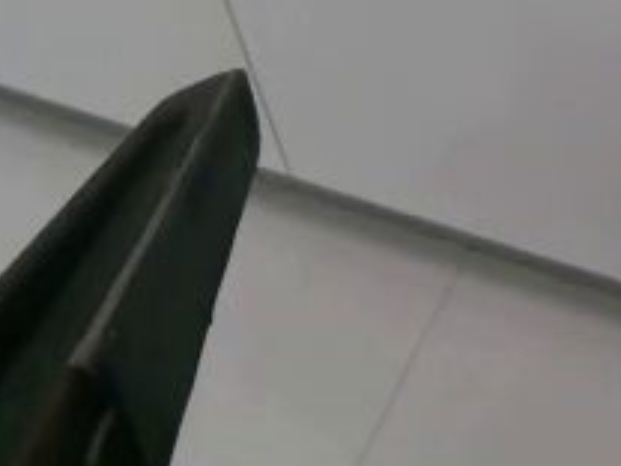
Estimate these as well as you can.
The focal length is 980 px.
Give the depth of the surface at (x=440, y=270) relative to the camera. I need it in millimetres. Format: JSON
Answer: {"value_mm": 922}
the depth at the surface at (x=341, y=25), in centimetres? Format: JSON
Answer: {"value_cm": 68.0}
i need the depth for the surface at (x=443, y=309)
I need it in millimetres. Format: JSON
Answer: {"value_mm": 901}
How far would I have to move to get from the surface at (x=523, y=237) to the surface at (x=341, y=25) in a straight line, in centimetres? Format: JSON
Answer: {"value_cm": 21.9}
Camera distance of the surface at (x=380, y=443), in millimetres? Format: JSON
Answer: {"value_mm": 850}
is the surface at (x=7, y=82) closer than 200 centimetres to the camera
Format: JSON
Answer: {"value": true}
